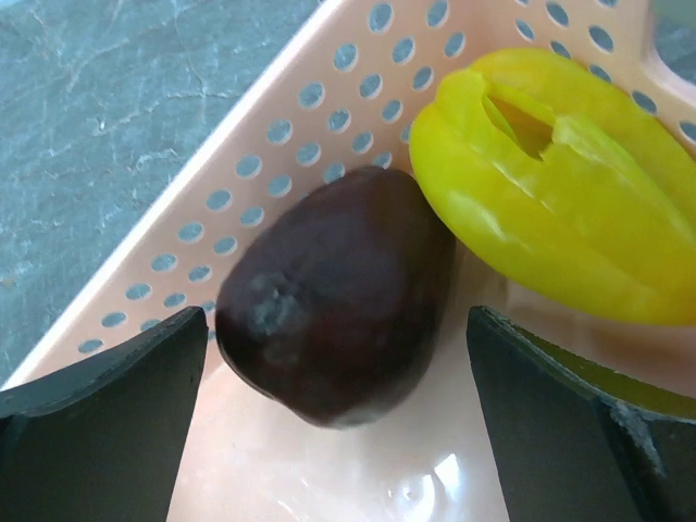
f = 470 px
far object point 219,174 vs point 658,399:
point 219,174
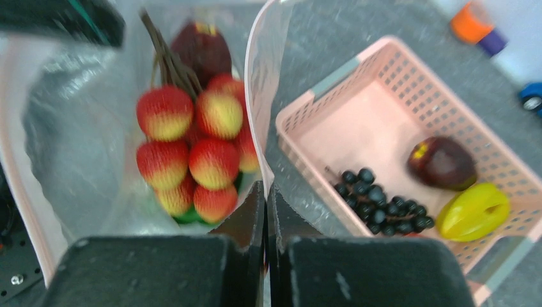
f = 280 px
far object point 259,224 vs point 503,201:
point 503,201
